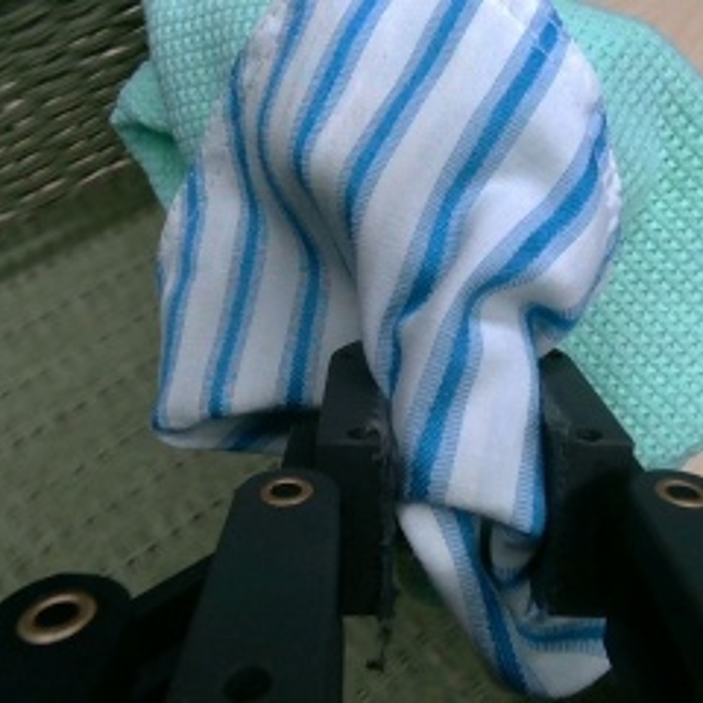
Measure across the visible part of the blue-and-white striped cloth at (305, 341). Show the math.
Actual size ≈ 6.1 cm
Edge pixels: (166, 338), (546, 348)
Apparent size = √((546 - 166)² + (348 - 338)²) = 380 px
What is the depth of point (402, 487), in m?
0.084
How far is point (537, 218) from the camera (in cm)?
8.1
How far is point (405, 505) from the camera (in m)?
0.085
